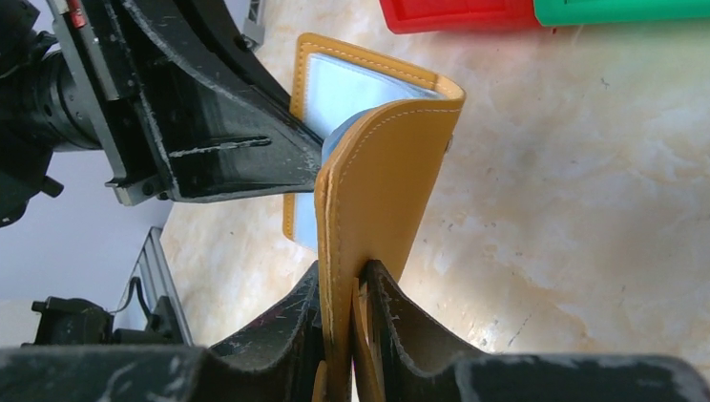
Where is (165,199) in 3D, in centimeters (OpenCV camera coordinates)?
(-9.2, -0.1, 20.2)

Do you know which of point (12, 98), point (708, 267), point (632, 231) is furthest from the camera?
point (12, 98)

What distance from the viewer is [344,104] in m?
0.161

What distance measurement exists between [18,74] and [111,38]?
0.089 m

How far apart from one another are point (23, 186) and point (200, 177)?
12.7 centimetres

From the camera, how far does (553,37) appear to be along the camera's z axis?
0.224 m

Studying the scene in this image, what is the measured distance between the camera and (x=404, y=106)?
0.118 metres

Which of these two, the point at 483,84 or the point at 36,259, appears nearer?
the point at 483,84

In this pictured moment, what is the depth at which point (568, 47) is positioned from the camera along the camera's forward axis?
21.6 cm

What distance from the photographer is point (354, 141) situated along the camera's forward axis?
10.9 cm

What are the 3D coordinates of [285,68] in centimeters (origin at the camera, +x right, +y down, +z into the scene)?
(-8.1, -15.6, 49.0)

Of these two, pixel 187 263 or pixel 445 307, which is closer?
pixel 445 307

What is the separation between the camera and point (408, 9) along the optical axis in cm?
27.3

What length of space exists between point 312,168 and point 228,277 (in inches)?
12.47

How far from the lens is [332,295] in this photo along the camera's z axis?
0.337 ft

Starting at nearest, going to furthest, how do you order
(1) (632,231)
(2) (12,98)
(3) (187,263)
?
(1) (632,231), (2) (12,98), (3) (187,263)

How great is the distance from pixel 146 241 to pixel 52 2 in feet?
2.140

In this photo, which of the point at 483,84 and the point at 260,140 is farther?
the point at 483,84

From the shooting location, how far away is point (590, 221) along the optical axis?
7.17 inches

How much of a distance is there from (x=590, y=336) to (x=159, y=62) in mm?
213

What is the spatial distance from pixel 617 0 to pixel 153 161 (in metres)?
0.213

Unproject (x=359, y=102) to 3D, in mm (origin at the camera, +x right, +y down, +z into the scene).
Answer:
(2, -37, 157)

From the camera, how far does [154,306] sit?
60.5 centimetres
